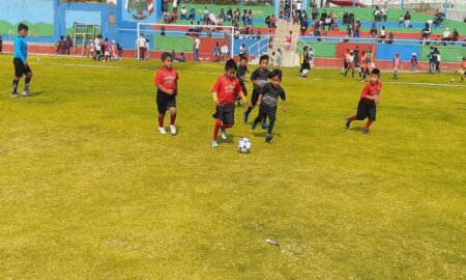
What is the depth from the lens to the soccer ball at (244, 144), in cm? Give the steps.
Edge pixels: (244, 137), (244, 153)
Actual size parallel to the image plane ≈ 34.0 cm
Size in the image = 153 - 137 = 16 px
Focal length ≈ 480 px
Depth = focal length * actual size / size in the image = 480 * 34.0 / 16 = 1020.0 cm
